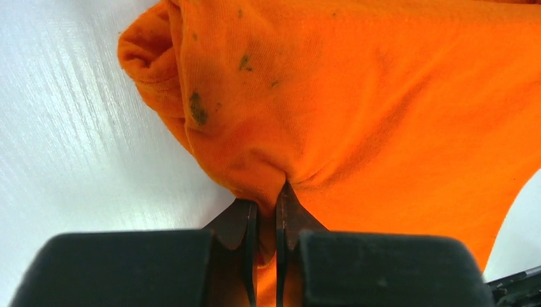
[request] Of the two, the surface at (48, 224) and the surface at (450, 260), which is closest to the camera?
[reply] It's the surface at (450, 260).
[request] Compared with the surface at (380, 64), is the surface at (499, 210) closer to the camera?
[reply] no
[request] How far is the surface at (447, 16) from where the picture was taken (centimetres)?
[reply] Around 12.1 centimetres.
